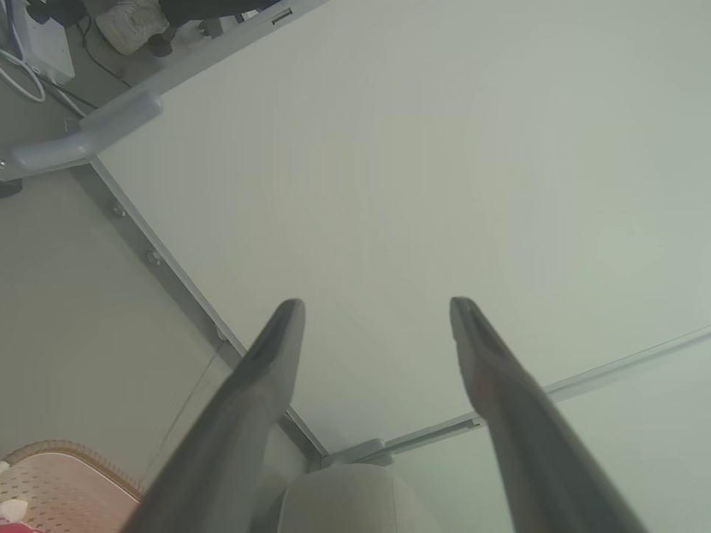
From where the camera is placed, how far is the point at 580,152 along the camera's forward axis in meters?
0.645

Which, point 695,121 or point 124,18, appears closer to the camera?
point 695,121

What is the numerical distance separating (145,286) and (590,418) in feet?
3.794

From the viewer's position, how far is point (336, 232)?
0.734 meters

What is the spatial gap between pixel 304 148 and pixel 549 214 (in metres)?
0.492

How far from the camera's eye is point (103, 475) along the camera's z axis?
392mm

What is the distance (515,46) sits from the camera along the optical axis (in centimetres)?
58.0

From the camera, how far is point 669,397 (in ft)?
2.875

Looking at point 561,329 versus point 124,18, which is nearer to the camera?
point 561,329

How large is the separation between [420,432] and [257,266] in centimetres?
64.1

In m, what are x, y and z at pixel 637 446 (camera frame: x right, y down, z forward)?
(0.830, 0.530, 0.956)

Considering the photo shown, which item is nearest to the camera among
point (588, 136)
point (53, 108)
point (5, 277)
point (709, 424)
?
point (5, 277)

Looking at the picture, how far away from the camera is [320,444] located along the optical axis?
100.9 centimetres

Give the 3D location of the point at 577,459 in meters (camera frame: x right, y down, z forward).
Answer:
(0.037, 0.032, 0.055)

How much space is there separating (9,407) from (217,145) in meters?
0.491

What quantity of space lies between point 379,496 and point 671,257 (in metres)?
0.786

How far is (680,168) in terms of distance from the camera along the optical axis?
642mm

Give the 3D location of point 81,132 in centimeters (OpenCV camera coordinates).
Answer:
(-47.7, -23.4, 65.7)

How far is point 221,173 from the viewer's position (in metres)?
0.695

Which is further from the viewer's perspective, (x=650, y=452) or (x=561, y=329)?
(x=650, y=452)

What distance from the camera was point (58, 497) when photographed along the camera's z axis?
15.46 inches

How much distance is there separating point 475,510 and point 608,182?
1097 millimetres

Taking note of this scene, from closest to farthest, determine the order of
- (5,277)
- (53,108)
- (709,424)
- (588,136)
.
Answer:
(5,277), (588,136), (53,108), (709,424)
